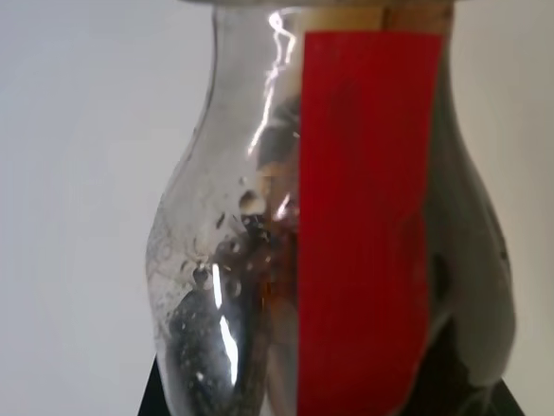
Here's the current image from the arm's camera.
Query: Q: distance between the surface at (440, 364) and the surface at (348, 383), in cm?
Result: Estimated: 2.2 centimeters.
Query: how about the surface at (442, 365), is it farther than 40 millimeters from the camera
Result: yes
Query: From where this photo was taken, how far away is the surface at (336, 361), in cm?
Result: Somewhere near 10.9 centimeters.
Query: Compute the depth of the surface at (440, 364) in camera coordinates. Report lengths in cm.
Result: The depth is 8.8 centimeters.
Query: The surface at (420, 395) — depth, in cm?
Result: It's about 7.2 centimeters away.
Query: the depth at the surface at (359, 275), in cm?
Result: 14.0 centimeters, roughly.
